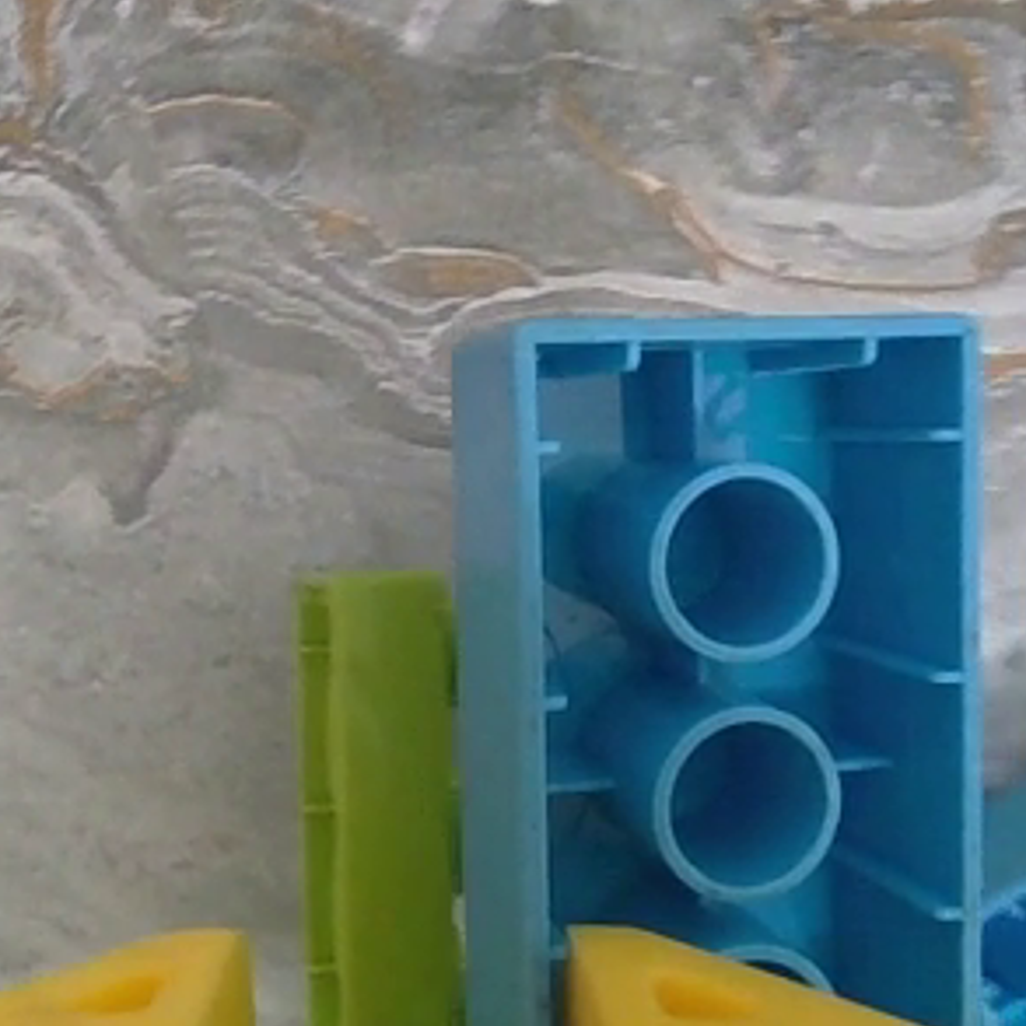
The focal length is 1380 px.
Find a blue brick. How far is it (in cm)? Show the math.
Location: (723, 733)
Edges: (463, 810), (978, 810)
Span in the image = 978 - 463 = 515 px
Actual span ≈ 3.5 cm
Depth = focal length * actual span / span in the image = 1380 * 3.5 / 515 = 9.4 cm
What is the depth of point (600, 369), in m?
0.09
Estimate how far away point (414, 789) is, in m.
0.11
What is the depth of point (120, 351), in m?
0.14
